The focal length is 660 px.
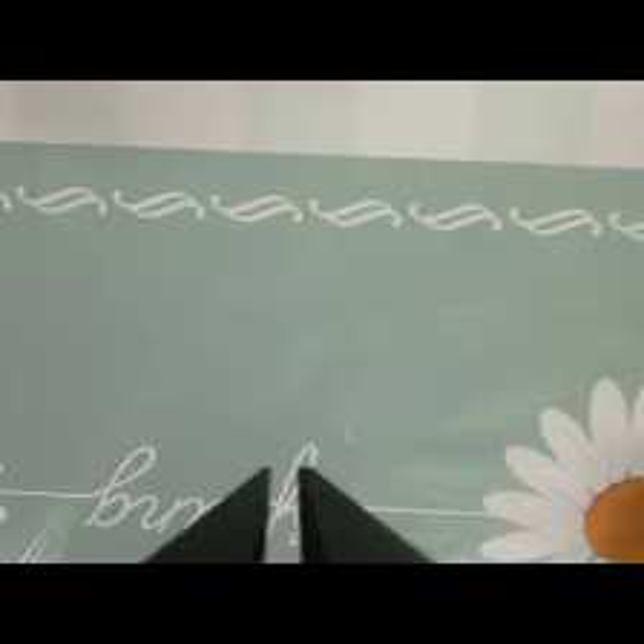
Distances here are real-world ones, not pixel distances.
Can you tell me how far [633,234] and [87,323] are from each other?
0.687 feet

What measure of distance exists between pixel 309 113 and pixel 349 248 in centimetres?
5.1

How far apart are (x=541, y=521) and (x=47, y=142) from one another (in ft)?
0.81

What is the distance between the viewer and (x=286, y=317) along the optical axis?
0.26 metres

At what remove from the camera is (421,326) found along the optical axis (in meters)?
0.26

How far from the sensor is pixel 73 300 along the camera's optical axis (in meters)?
0.26

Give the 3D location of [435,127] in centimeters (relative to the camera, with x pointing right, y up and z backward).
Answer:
(5.6, 8.2, -23.5)

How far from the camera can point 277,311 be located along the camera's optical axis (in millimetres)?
257

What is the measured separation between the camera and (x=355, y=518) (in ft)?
0.50

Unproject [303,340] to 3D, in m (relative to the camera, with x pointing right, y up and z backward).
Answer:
(0.009, 0.007, -0.260)

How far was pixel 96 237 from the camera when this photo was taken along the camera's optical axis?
25.1cm

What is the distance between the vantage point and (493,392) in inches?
10.33

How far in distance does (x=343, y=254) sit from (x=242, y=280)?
40mm

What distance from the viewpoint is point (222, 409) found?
0.27 m

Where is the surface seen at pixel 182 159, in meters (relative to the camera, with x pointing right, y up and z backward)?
(-0.035, 0.073, -0.242)

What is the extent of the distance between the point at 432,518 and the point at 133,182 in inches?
7.15

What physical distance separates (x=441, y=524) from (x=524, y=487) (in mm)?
37

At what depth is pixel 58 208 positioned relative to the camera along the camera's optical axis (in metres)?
0.25
